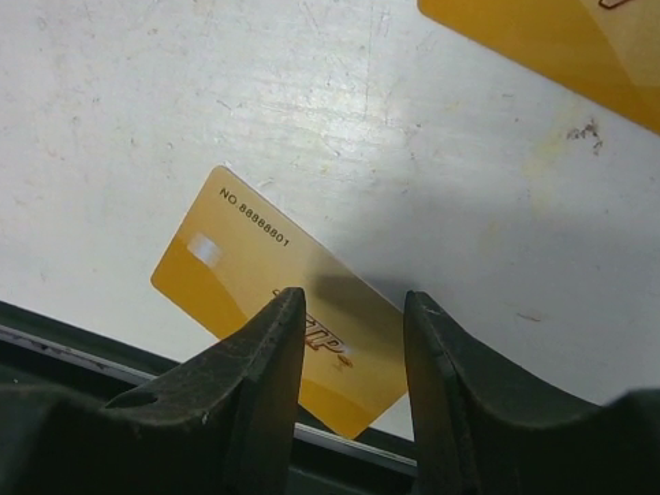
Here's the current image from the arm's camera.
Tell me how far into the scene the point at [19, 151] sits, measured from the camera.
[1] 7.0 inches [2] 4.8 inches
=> [1]
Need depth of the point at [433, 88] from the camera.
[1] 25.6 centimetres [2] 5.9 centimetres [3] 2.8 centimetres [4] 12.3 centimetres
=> [4]
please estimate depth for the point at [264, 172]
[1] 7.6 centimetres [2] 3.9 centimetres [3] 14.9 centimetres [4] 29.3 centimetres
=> [3]
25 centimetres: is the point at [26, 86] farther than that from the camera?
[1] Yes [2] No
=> [2]
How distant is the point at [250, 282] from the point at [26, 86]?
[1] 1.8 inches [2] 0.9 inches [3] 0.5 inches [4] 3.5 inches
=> [4]
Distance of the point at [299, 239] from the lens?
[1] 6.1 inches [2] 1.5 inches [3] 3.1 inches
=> [1]
